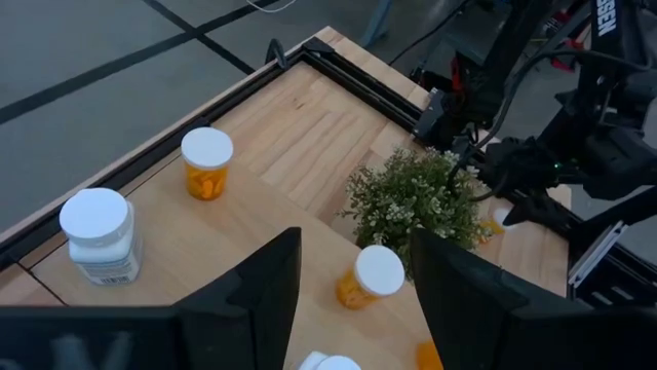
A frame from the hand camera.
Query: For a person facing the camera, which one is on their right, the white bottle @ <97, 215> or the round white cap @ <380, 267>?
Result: The white bottle
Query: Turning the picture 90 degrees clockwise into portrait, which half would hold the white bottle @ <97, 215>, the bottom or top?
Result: Top
